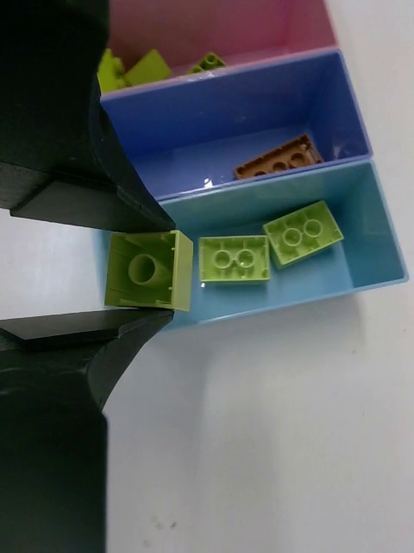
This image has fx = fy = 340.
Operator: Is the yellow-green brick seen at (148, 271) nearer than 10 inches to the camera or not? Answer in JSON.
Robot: {"estimate": true}
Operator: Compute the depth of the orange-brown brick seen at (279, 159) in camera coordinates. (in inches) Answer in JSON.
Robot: {"estimate_in": 10.0}
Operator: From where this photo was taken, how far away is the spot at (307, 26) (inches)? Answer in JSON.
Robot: {"estimate_in": 9.3}
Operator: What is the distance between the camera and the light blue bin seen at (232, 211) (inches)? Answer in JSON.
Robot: {"estimate_in": 8.9}
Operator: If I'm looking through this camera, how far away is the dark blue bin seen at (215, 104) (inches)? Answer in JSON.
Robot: {"estimate_in": 9.0}
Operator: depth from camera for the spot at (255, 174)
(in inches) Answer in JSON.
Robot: {"estimate_in": 9.9}
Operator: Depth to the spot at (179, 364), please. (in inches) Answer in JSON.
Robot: {"estimate_in": 9.7}
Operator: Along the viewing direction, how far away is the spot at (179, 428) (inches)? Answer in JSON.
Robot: {"estimate_in": 9.5}
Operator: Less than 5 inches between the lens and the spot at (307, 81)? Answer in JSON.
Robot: {"estimate": false}
